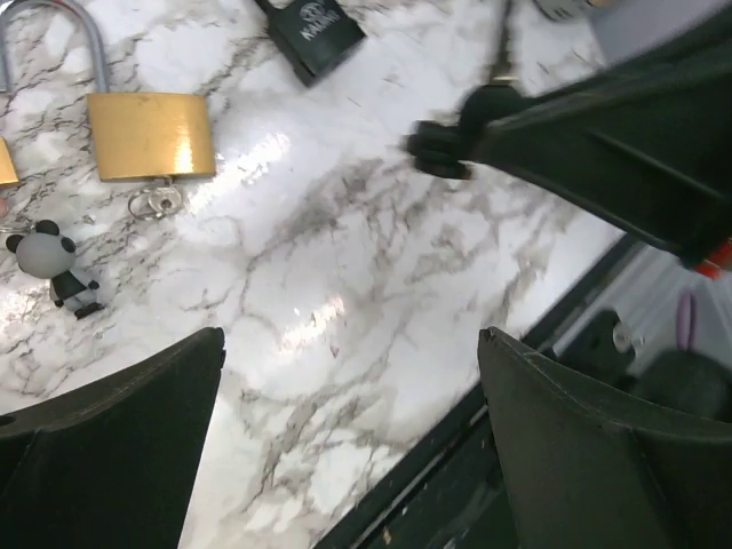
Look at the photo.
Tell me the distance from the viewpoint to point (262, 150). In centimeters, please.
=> 31.4 centimeters
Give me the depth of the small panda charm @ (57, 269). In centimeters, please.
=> 24.6 centimeters
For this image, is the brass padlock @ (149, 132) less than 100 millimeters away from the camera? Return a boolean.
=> false
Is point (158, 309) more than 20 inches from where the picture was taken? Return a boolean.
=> false
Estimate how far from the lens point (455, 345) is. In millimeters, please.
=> 388 millimeters
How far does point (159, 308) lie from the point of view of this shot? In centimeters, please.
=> 28.6 centimeters
